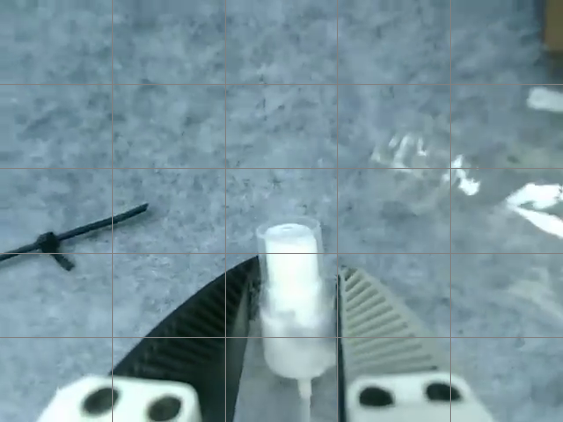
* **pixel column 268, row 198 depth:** 4 in
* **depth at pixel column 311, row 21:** 4 in
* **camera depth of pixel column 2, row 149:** 4 in
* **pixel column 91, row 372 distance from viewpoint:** 6 in
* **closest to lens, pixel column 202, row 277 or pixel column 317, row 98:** Pixel column 317, row 98
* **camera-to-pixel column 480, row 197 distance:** 4 in
